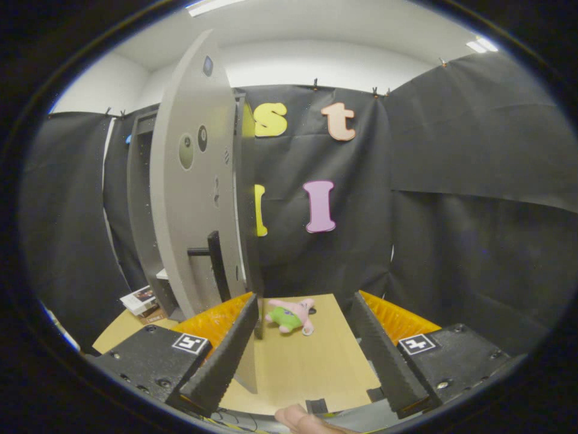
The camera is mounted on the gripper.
Find the distance between the grey shoe cabinet located at x=140, y=199 and the camera.
1: 1241 millimeters
2: 787 millimeters
3: 499 millimeters
3
How much distance separates the camera from point x=398, y=234?
1: 262 millimeters
2: 136 millimeters
3: 506 millimeters
4: 976 millimeters
4
Say the depth of the pale shelf located at x=162, y=273.
1: 3627 millimeters
2: 1035 millimeters
3: 553 millimeters
4: 1937 millimeters
3
How far does the wooden table located at x=309, y=362 lie from the point of view of this shot?
1: 715 millimeters
2: 325 millimeters
3: 219 millimeters
4: 482 millimeters
4
What's the camera's distance to point x=281, y=345?
1: 909 millimeters
2: 583 millimeters
2
Checking: how far is point x=221, y=349 from my camera right now?
1: 48 millimeters
2: 33 millimeters
3: 70 millimeters
3
